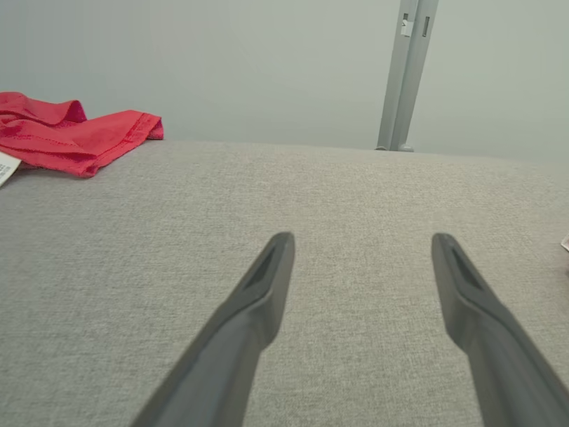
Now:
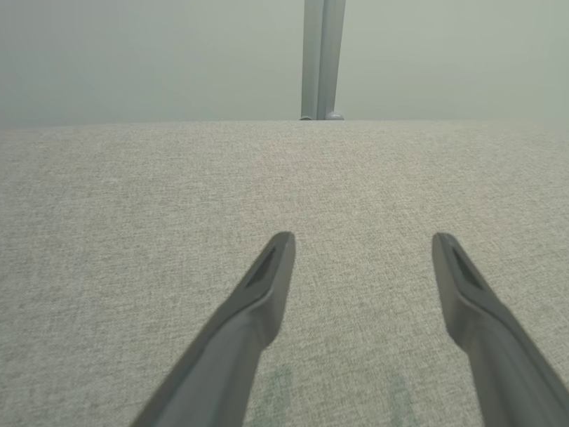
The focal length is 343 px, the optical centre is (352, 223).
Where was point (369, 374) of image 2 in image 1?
[438, 321]
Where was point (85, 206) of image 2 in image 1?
[247, 197]
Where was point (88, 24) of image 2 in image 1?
[221, 63]
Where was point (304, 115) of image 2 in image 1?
[379, 146]
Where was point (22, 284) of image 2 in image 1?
[219, 240]
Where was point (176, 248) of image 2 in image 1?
[309, 230]
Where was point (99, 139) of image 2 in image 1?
[243, 153]
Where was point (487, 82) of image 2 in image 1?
[551, 126]
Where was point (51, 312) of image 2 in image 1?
[240, 257]
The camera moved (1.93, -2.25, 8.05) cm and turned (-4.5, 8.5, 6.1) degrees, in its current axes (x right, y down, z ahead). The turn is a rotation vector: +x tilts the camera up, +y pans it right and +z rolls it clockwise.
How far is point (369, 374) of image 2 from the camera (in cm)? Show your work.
In image 1: (438, 321)
Lens distortion: small
With the camera's turn undone = (438, 321) rotated by (4.5, -8.5, -6.1) degrees = (393, 284)
Shift in y = 284 - 374 = -90 px
Pixels from centre = 284 - 223 = 61 px
Depth = (focal length × move down - pixels from centre × move ahead) / shift = (343 × (-2.25) - 61 × 8.05) / (-90) = (-771.75 - 491.05) / (-90) = -1262.8 / (-90) = 14.0 cm
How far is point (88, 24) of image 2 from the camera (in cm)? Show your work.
In image 1: (221, 63)
Lens distortion: too large to triangulate
Estimated depth ≈ 47.4 cm
